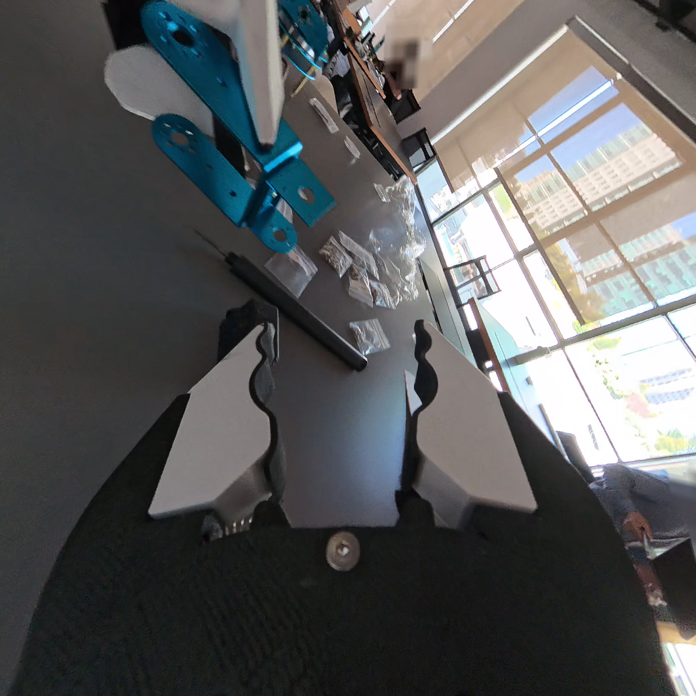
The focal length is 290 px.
**Question:** Report the point-to-point distance between the surface at 541,239 and the surface at 650,111. Round it. Write numbers in words.
**Answer:** Fifty-seven inches

**Question:** How far does the surface at 271,349 lie from the point of view of this shot? Round it. Write numbers in words.
**Answer:** Five inches

**Question:** the depth at the surface at 650,111? Round it. Write numbers in words.
**Answer:** One hundred sixteen inches

